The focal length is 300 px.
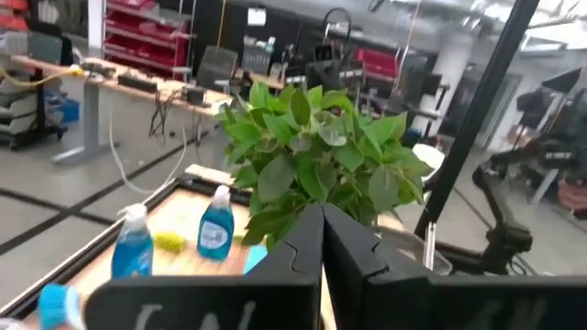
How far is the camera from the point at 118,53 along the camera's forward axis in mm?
4646

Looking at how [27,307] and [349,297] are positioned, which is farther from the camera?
[27,307]

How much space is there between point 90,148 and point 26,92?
63.0 centimetres

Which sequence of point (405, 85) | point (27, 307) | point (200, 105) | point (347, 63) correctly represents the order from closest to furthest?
point (27, 307)
point (347, 63)
point (200, 105)
point (405, 85)

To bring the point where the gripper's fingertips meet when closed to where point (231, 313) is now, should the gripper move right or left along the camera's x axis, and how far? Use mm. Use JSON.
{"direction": "left", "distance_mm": 18}

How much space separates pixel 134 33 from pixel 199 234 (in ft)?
16.63

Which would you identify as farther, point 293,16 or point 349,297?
point 293,16

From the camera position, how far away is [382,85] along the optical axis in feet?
13.91

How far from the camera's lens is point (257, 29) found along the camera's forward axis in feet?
14.56

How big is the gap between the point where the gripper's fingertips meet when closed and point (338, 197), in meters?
0.16

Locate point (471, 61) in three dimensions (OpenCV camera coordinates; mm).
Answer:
(2470, -1489, 4129)

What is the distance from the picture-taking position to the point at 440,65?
164.06 inches

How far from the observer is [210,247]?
24.87 inches

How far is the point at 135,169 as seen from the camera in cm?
265.8

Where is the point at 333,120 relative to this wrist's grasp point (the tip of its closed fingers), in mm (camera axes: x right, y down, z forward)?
(22, -60, 145)

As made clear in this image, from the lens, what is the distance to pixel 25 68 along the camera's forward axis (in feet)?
7.51

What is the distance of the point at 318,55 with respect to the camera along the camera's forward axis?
0.68m

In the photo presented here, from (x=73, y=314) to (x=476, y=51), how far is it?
4.99 metres

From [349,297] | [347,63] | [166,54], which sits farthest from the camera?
[166,54]

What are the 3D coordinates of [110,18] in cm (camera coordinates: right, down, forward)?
(-287.8, -231.7, 455.9)

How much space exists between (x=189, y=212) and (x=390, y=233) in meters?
0.59

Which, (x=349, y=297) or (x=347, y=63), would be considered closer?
(x=349, y=297)

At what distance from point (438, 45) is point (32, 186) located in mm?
4774

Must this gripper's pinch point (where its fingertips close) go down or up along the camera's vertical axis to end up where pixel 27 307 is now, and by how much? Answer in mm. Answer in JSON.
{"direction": "down", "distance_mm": 188}

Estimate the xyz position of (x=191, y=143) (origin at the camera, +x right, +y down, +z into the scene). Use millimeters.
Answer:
(-1237, -289, 3505)

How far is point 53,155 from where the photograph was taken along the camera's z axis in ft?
8.33

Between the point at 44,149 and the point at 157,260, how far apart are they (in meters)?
2.80
